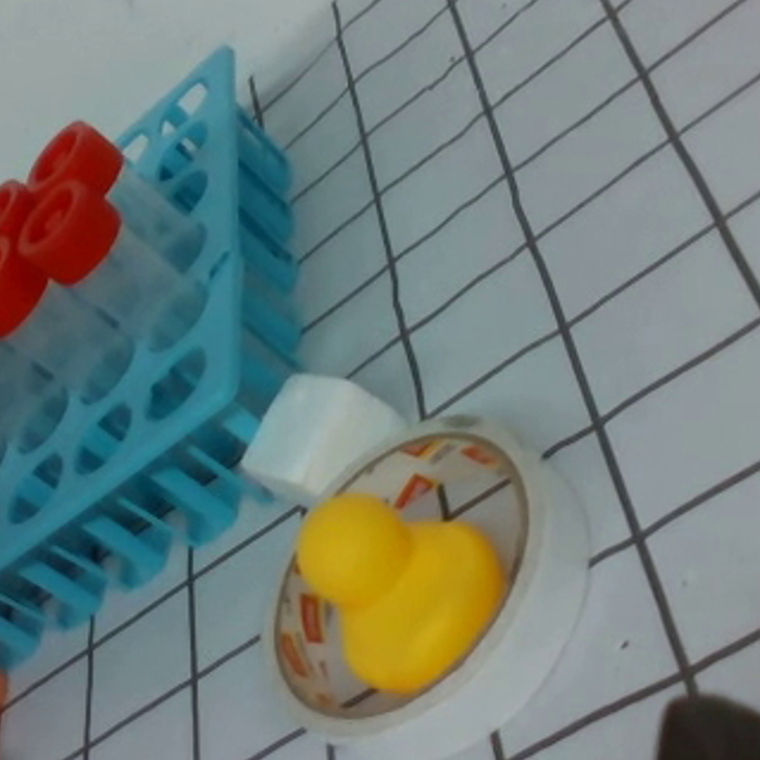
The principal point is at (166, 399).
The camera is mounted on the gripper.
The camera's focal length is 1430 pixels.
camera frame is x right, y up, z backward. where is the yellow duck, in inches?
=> (2.2, -1.6, -12.8)
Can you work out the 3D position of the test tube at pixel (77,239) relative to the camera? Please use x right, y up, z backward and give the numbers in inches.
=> (-1.0, 1.8, -15.5)
